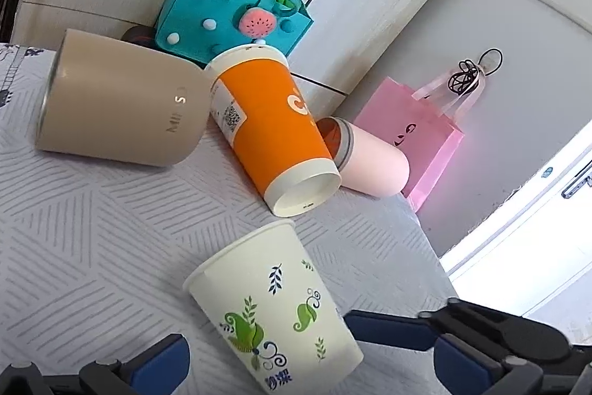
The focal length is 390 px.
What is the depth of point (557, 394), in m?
0.080
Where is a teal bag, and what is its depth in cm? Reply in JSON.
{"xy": [218, 6], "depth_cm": 65.4}
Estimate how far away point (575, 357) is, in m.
0.161
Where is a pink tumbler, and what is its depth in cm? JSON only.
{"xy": [372, 167], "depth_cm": 38.2}
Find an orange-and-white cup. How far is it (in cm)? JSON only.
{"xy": [258, 108], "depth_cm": 28.5}
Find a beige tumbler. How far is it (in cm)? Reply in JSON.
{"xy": [121, 101], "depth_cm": 18.9}
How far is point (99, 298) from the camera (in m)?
0.177
